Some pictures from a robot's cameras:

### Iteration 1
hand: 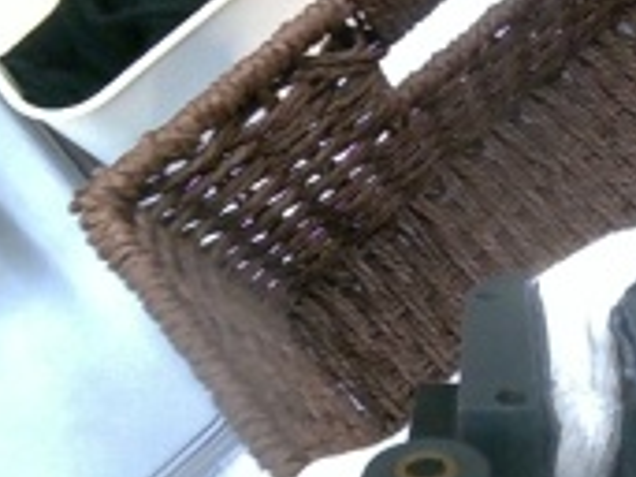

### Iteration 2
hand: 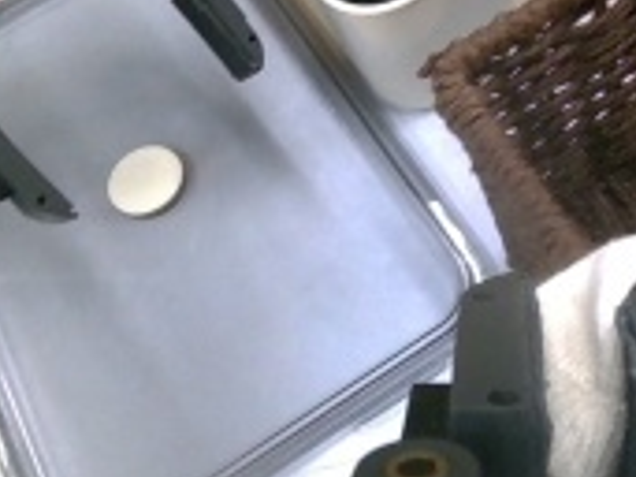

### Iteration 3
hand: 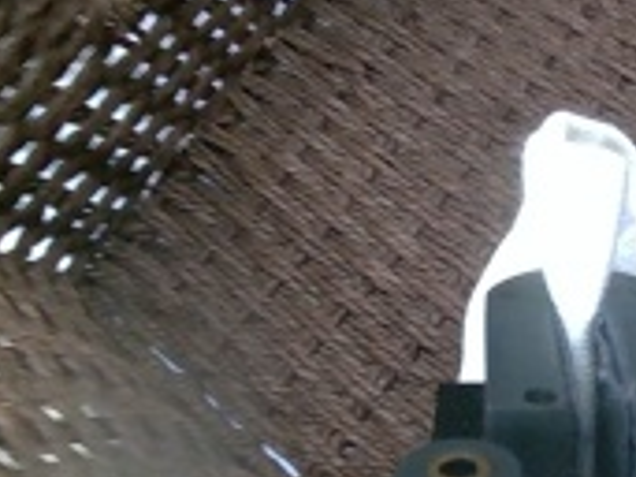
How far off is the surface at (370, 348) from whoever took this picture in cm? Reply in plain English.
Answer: The scene depth at the surface at (370, 348) is 25cm.
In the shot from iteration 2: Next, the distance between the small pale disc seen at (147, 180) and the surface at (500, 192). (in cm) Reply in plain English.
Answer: The Euclidean distance from the small pale disc seen at (147, 180) to the surface at (500, 192) measures 21cm.
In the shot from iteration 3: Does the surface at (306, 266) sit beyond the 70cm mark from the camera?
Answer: No
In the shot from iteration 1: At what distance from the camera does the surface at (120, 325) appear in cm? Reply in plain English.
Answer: From the lens, the surface at (120, 325) is about 35cm away.
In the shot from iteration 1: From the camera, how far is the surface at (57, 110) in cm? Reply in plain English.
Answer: The picture puts the surface at (57, 110) at a depth of 31cm.
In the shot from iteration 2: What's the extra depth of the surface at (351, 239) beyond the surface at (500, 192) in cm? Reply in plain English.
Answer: Relative to the surface at (500, 192), the surface at (351, 239) is further back by 12cm.
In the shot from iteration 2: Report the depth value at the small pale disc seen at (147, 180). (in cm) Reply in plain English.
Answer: The distance between the lens and the small pale disc seen at (147, 180) is 39cm.
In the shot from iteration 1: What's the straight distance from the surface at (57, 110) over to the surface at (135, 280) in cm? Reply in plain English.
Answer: Going straight from the surface at (57, 110) to the surface at (135, 280) covers 12cm.
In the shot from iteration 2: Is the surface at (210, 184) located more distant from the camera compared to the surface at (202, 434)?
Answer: Yes
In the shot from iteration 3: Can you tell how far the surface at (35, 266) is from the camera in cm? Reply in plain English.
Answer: The z-distance from the camera to the surface at (35, 266) is 28cm.
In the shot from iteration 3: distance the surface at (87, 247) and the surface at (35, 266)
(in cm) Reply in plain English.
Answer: Straight-line distance, the surface at (87, 247) to the surface at (35, 266): 2cm.
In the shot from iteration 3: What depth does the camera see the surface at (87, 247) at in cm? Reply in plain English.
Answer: The z-distance from the camera to the surface at (87, 247) is 29cm.
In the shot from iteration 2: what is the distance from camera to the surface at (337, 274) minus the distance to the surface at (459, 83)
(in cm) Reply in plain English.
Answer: Depth-wise, the surface at (337, 274) exceeds the surface at (459, 83) by 12cm.
